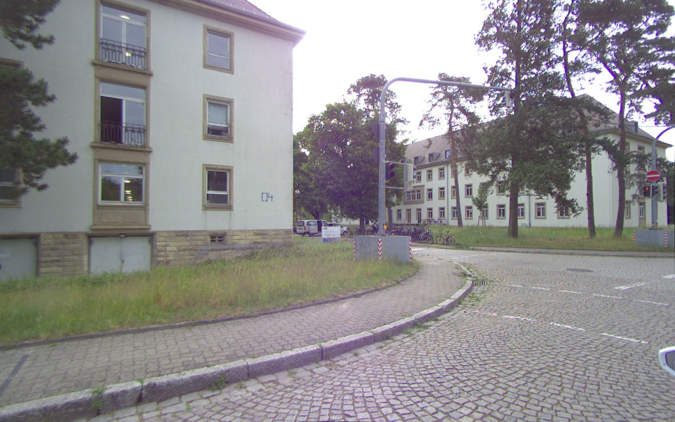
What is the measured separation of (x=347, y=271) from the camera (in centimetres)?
877

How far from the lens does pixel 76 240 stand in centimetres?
1488

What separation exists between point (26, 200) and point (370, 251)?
14375 mm

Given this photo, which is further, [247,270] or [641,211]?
[641,211]

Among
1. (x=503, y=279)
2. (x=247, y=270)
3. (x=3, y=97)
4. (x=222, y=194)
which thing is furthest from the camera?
(x=222, y=194)

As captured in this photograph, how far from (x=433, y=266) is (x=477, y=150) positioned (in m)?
17.3

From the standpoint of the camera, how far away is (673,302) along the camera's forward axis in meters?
6.40

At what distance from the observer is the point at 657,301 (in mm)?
6454

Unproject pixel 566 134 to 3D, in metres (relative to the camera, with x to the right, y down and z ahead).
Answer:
(13.36, -4.46, 20.38)

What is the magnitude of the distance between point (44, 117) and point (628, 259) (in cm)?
2381

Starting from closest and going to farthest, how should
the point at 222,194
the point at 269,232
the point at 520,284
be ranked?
1. the point at 520,284
2. the point at 269,232
3. the point at 222,194

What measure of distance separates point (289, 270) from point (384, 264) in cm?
279

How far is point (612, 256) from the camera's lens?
14502mm

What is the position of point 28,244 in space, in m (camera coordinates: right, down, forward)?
(-12.92, 1.23, 14.35)

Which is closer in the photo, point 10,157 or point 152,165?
point 10,157

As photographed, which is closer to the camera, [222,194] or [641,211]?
[222,194]

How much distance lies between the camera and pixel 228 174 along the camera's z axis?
18.2 m

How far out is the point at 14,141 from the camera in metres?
9.87

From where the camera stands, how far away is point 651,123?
55.4 feet

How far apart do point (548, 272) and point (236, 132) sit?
50.5ft

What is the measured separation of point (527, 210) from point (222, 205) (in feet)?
147

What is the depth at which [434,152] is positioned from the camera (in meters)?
66.0

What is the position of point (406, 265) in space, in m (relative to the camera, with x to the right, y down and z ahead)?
(2.04, 1.51, 10.53)
